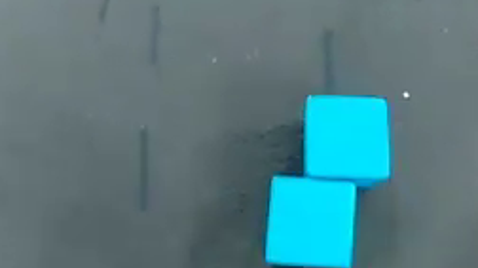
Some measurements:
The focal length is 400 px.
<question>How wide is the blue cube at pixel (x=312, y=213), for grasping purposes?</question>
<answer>About 0.030 m.</answer>
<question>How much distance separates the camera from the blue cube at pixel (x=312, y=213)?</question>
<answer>About 0.138 m.</answer>
